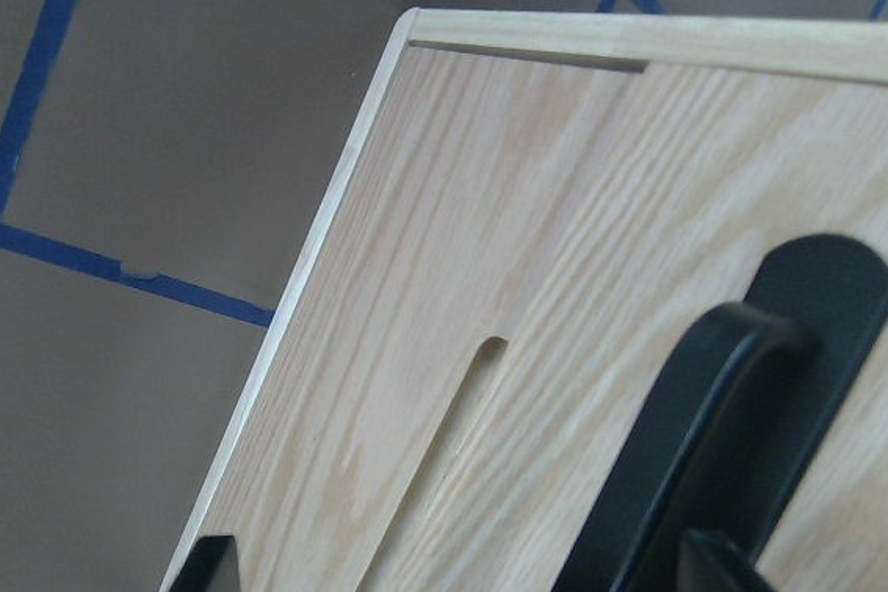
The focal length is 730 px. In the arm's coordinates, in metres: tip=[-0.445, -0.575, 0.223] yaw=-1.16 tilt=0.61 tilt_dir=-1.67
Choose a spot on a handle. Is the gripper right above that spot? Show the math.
Handle: pixel (680, 501)
Spot straight below the gripper: (175, 260)
Error right in the image: about 0.033 m
Error up in the image: about 0.018 m, ignoring height (the point only appears below the landing spot because of the viewpoint)
Image right, in the arm's axes = (cos(yaw), sin(yaw)) = (cos(-1.16), sin(-1.16)) = (0.399, -0.917)
Image up, in the arm's axes = (-sin(yaw), cos(yaw)) = (0.917, 0.399)
Move = error right * image right + error up * image up = 0.033 * (0.399, -0.917) + 0.018 * (0.917, 0.399) = (0.030, -0.023) m
Target = tip + move = (-0.445, -0.575) + (0.030, -0.023) = (-0.415, -0.598) m
Length of the move = sqrt(0.030^2 + (-0.023)^2) = 0.038 m
Lined up (within 0.02 m)? 0.038 >= 0.02, so no
